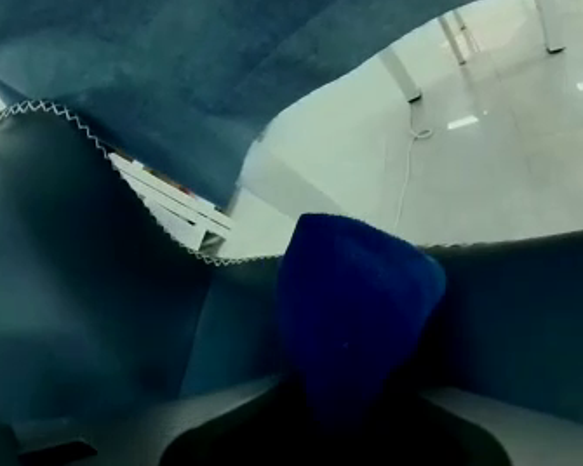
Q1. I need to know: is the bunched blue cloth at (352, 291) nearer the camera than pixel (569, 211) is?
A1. yep

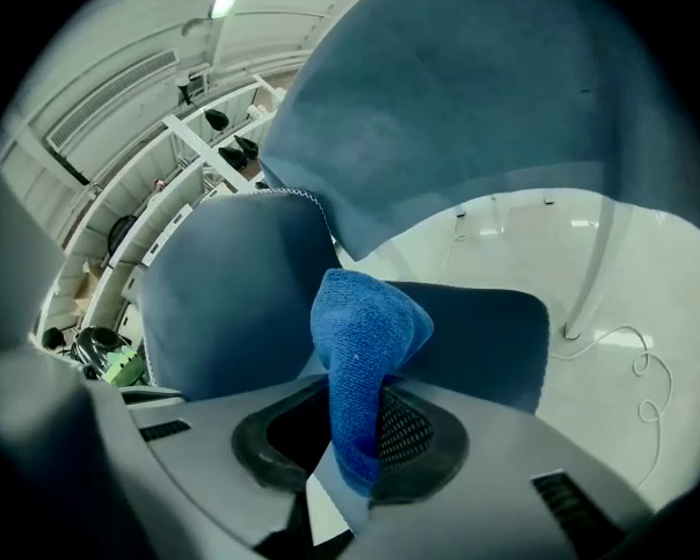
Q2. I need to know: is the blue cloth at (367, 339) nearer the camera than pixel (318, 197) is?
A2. yep

